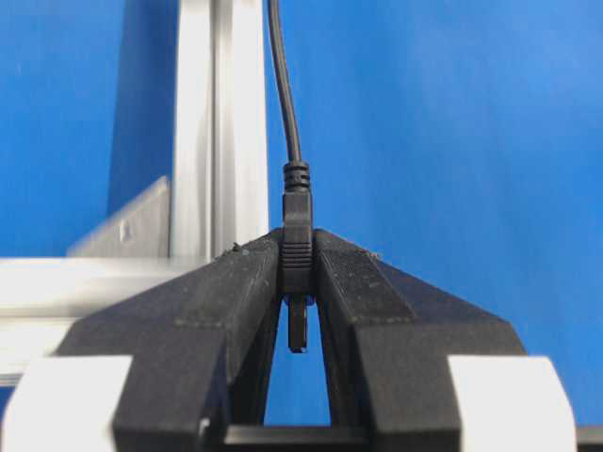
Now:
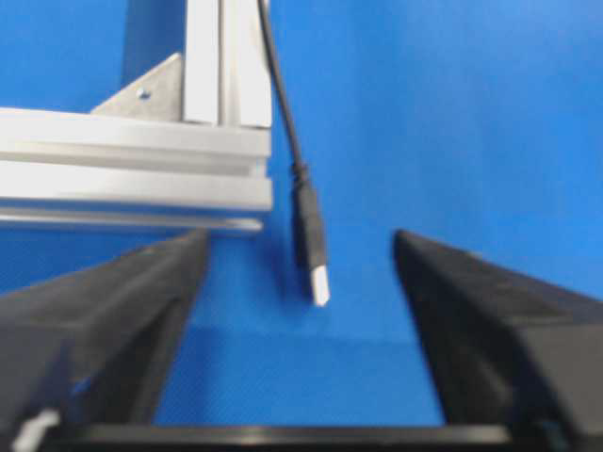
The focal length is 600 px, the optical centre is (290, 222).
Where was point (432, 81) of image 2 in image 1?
[454, 167]
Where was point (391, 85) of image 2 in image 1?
[408, 176]
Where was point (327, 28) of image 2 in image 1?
[334, 116]
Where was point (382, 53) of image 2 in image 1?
[397, 139]
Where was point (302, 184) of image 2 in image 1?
moved
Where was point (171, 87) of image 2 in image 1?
[156, 217]
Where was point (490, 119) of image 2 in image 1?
[521, 206]
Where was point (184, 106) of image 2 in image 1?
[172, 240]
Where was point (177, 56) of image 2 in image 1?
[163, 179]
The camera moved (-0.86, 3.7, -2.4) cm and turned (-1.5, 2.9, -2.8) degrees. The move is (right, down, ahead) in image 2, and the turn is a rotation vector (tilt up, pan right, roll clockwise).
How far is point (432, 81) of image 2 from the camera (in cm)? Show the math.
Match in image 1: (454, 167)
Lens distortion: small
Without the rotation = (454, 167) rotated by (1.5, -2.9, 2.8) degrees = (425, 159)
Parallax in y = 159 − 81 = 78 px
Pixels from centre = 159 − 222 = -63 px
Depth = (focal length × move down − pixels from centre × move ahead) / parallax = (600 × 3.7 − (-63) × (-2.4)) / 78 = (2220 − 151.2) / 78 = 2068.8 / 78 = 26.5 cm
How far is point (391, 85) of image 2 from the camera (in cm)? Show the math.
Match in image 1: (408, 176)
Lens distortion: small
Without the rotation = (408, 176) rotated by (1.5, -2.9, 2.8) degrees = (379, 166)
Parallax in y = 166 − 85 = 81 px
Pixels from centre = 166 − 222 = -56 px
Depth = (focal length × move down − pixels from centre × move ahead) / parallax = (600 × 3.7 − (-56) × (-2.4)) / 81 = (2220 − 134.4) / 81 = 2085.6 / 81 = 25.7 cm
